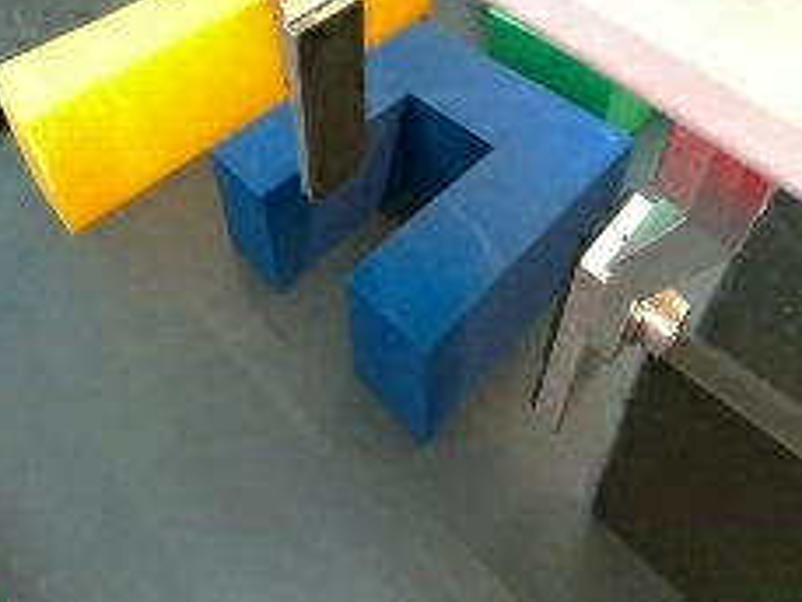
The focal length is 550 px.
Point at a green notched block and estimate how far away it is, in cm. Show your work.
Position in the image: (509, 43)
Endpoints: (488, 29), (641, 121)
Size in the image = sqrt((641 - 488)**2 + (121 - 29)**2) = 179 px
True size ~ 7.1 cm
Depth = focal length * true size / size in the image = 550 * 7.1 / 179 = 21.8 cm
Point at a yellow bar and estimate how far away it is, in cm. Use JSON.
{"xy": [110, 110], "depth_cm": 20.1}
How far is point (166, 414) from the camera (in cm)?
16.5
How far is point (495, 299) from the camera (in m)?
0.152
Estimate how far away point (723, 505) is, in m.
0.112
